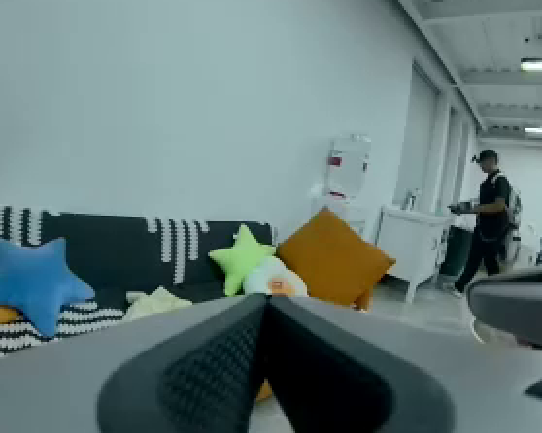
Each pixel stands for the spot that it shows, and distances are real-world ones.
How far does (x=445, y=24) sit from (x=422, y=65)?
586mm

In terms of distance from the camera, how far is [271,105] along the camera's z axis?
1.563 meters

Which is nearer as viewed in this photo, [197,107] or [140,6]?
[140,6]

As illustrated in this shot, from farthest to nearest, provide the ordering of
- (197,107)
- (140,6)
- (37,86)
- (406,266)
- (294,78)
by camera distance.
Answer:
(406,266)
(294,78)
(197,107)
(140,6)
(37,86)

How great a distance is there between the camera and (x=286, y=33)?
1.506 metres

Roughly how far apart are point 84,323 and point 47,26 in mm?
1029

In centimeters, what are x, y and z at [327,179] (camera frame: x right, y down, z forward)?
(40.3, -25.7, 205.7)

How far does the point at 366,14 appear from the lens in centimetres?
203.3

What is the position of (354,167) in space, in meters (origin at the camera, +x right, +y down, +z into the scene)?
(0.568, -0.318, 1.924)

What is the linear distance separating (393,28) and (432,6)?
57.5 centimetres

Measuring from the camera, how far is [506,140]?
4644 mm

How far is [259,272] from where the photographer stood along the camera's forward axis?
4.372 ft

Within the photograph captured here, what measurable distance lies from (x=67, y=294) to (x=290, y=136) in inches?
55.25

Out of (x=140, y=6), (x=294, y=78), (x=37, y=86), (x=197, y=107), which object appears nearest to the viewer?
(x=37, y=86)

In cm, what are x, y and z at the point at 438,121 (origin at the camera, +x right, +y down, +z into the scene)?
(266.3, -141.1, 410.5)

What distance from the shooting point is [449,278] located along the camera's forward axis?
365.9cm

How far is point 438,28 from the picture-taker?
2749mm

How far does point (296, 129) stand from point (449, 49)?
3.201 meters

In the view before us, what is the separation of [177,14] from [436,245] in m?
3.145

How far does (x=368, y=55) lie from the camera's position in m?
2.157

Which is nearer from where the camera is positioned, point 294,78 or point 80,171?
point 80,171

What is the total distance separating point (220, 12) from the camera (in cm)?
118.8

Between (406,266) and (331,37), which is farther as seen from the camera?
(406,266)
